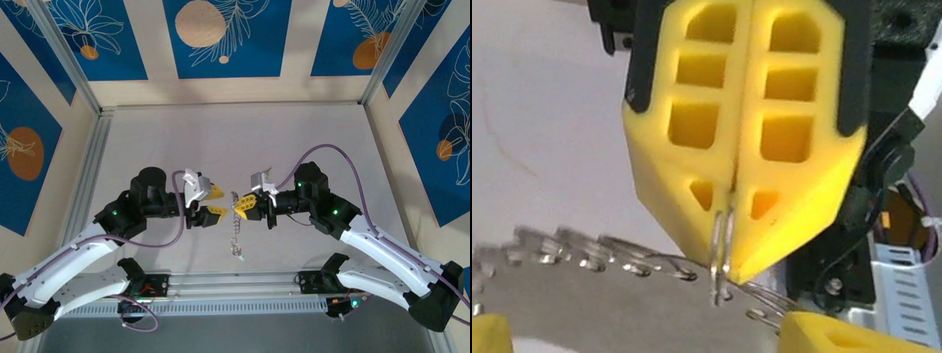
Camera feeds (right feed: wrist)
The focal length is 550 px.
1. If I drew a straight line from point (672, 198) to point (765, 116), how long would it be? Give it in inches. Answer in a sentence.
The vector from point (672, 198) to point (765, 116) has a length of 1in.
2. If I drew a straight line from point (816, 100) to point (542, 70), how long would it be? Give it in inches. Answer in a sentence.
The vector from point (816, 100) to point (542, 70) has a length of 21in.
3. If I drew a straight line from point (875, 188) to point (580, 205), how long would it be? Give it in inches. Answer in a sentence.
The vector from point (875, 188) to point (580, 205) has a length of 10in.
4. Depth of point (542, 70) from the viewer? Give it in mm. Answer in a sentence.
The distance between the lens and point (542, 70) is 604mm.
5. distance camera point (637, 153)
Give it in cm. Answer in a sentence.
Along the camera's viewing axis, point (637, 153) is 12cm out.
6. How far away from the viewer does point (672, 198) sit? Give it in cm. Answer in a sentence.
The range from the camera to point (672, 198) is 11cm.
